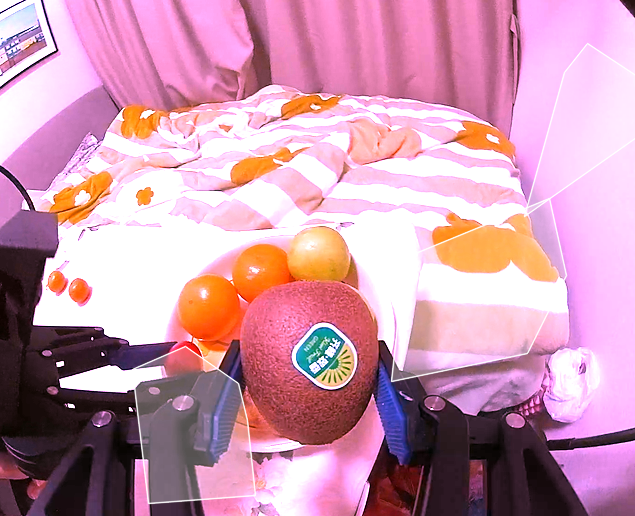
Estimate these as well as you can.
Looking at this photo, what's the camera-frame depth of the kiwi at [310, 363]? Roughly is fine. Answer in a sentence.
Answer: The kiwi at [310, 363] appears at a camera distance of 84 mm.
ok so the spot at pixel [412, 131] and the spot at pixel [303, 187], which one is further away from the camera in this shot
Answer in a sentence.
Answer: In this photo, of the spot at pixel [412, 131] and the spot at pixel [303, 187], the more distant one is the spot at pixel [412, 131].
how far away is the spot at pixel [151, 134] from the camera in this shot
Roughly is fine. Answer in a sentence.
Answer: From where the picture was taken, the spot at pixel [151, 134] is about 934 mm away.
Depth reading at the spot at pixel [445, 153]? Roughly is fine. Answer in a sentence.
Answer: As far as I can tell, the spot at pixel [445, 153] is 707 mm from the camera.
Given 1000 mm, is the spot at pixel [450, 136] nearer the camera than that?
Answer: yes
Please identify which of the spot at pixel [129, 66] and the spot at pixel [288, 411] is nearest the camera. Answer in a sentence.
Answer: Comparing how far the spot at pixel [129, 66] and the spot at pixel [288, 411] are from the camera, the nearer is the spot at pixel [288, 411].
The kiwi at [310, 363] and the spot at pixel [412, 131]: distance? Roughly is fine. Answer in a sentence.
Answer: In the real scene, the kiwi at [310, 363] and the spot at pixel [412, 131] are separated by 823 mm, point to point.
